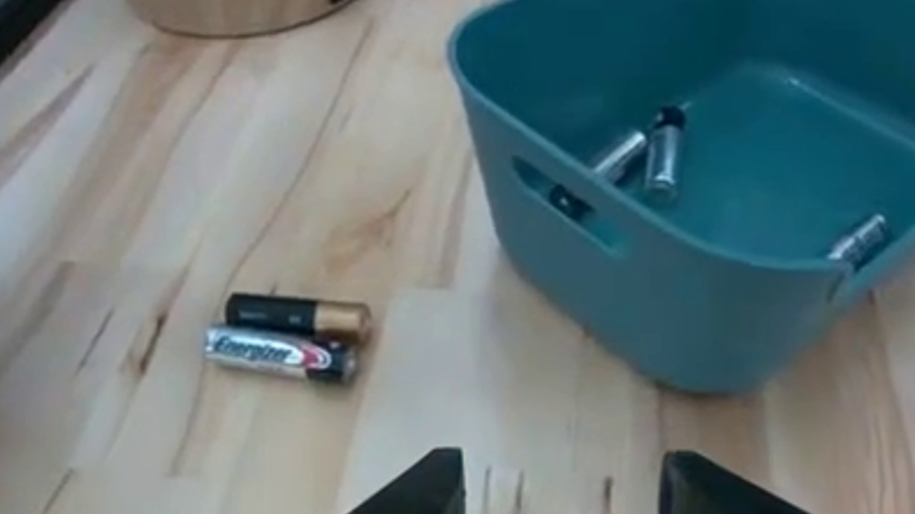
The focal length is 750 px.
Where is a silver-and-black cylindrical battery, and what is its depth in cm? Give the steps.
Position in the image: (262, 350)
Edges: (204, 340), (354, 367)
Apparent size = √((354 - 204)² + (367 - 340)²) = 152 px
Actual size ≈ 5.2 cm
Distance = focal length × actual size / apparent size = 750 × 5.2 / 152 = 25.7 cm
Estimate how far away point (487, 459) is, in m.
0.23
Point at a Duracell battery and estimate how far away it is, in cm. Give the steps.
Position in the image: (318, 320)
Edges: (225, 307), (372, 326)
Apparent size = √((372 - 225)² + (326 - 307)²) = 148 px
Actual size ≈ 5.0 cm
Distance = focal length × actual size / apparent size = 750 × 5.0 / 148 = 25.3 cm
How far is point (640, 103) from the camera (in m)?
0.31
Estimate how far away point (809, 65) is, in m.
0.33
